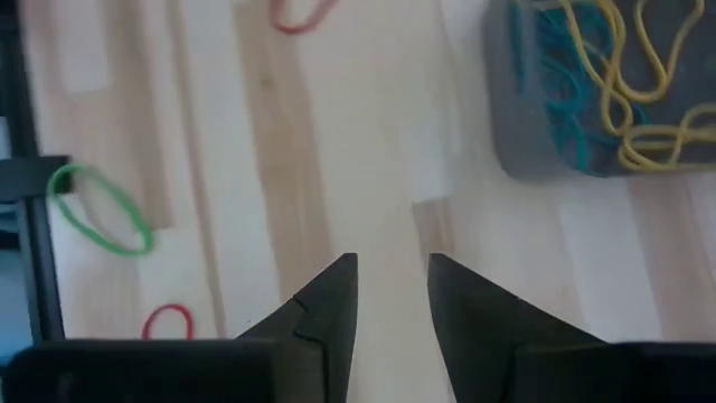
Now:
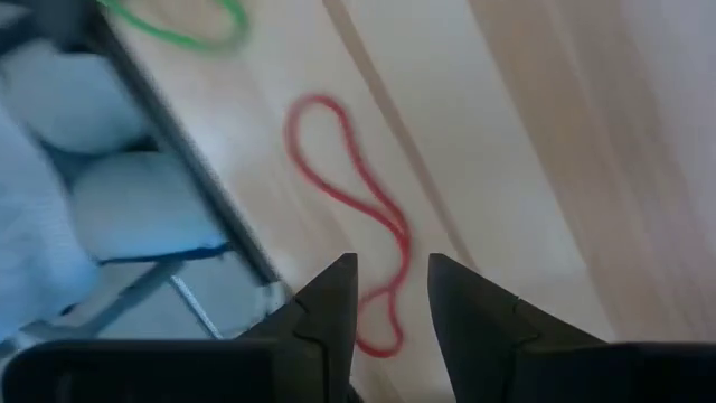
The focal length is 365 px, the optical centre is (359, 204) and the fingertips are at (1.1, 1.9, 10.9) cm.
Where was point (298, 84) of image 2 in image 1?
[166, 294]
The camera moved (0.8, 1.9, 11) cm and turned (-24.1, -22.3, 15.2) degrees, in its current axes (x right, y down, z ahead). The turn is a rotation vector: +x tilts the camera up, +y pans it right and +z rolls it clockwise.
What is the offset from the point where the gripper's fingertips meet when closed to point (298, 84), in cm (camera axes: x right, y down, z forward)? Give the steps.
In image 1: (166, 294)
Lens distortion: small
With the camera's turn undone = (166, 294) rotated by (24.1, 22.3, -15.2) degrees = (333, 160)
Disparity in y = 160 − 84 = 76 px
Pixels from centre = 160 − 204 = -44 px
Depth = (focal length × move down − pixels from centre × move ahead) ÷ disparity = (365 × 1.9 − (-44) × 11) ÷ 76 = (693.5 − (-484)) ÷ 76 = 1177.5 ÷ 76 = 15.5 cm
Right of the camera = (x − centre x) × depth ÷ focal length = (298 − 359) × 15.5 ÷ 365 = -2.6 cm
Down from the camera = (y − centre y) × depth ÷ focal length = (84 − 204) × 15.5 ÷ 365 = -5.1 cm
From the fingertips = (right, down, depth) − fingertips = (-2.6, -5.1, 15.5) − (1.1, 1.9, 10.9) = (-3.7, -7.0, 4.6) cm
Is that point where the fingertips would close? no
